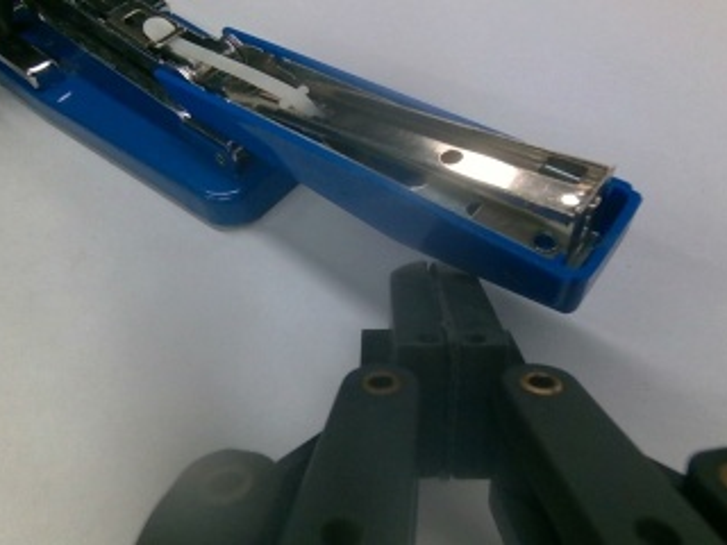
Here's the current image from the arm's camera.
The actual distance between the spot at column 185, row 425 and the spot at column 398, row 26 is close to sixteen centimetres.
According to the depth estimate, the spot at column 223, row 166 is thirteen centimetres from the camera.
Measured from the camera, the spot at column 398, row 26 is eighteen centimetres away.
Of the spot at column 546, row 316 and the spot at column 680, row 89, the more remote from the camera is the spot at column 680, row 89.
